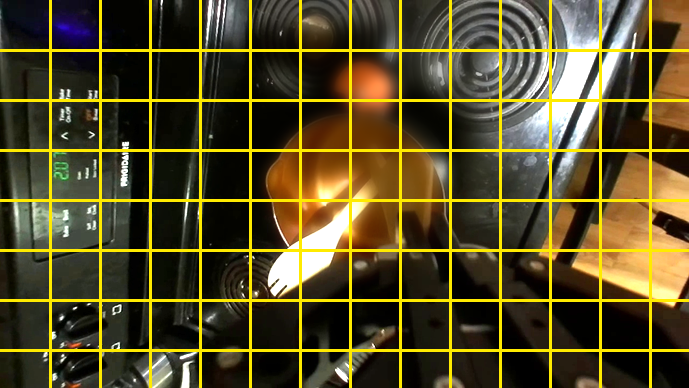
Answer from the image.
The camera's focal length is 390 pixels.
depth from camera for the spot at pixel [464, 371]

Approximately 0.073 m

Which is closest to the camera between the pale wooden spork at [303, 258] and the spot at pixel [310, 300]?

The spot at pixel [310, 300]

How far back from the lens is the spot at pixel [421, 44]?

Approximately 0.526 m

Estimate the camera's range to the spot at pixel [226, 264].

Approximately 0.737 m

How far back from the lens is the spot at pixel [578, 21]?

Approximately 0.465 m

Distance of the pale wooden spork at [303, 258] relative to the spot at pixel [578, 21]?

Approximately 0.439 m

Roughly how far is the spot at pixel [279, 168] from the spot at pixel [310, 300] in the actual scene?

Approximately 0.427 m

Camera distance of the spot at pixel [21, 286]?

Approximately 0.473 m

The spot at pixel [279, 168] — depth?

Approximately 0.518 m

